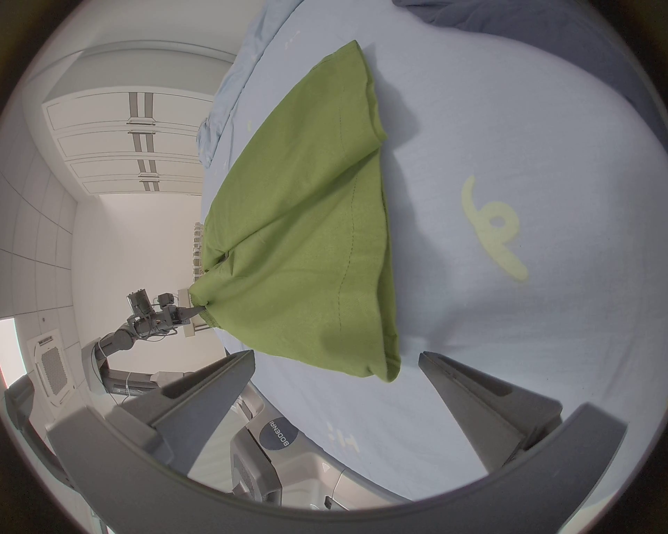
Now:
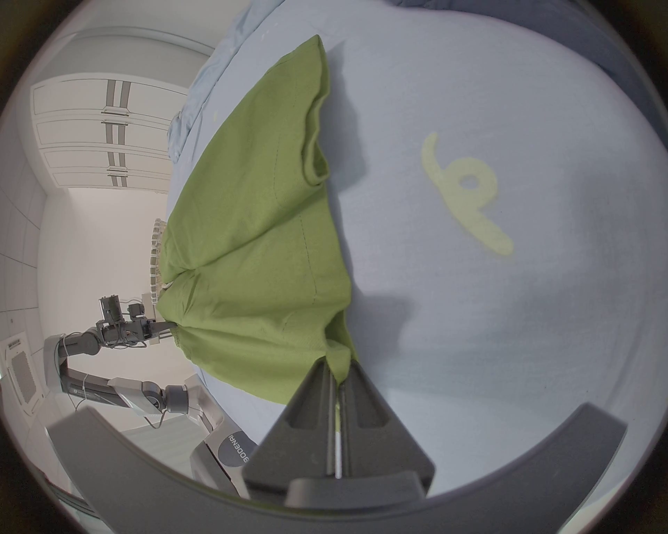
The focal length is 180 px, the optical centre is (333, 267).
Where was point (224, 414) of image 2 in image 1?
[265, 402]
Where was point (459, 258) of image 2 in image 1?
[486, 280]
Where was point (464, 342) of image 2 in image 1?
[487, 341]
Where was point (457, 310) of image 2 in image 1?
[483, 318]
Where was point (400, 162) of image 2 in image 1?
[444, 200]
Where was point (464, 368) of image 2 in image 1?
[486, 361]
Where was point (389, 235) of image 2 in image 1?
[434, 259]
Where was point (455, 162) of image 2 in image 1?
[488, 205]
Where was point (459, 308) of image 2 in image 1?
[484, 316]
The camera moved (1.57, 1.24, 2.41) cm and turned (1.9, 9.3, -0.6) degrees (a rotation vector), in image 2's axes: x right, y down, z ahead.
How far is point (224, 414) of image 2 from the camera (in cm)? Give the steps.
In image 1: (265, 402)
Lens distortion: too large to triangulate
Depth ≈ 26.8 cm
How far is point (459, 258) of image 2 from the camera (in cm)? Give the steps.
In image 1: (486, 280)
Lens distortion: too large to triangulate
Depth ≈ 5.5 cm
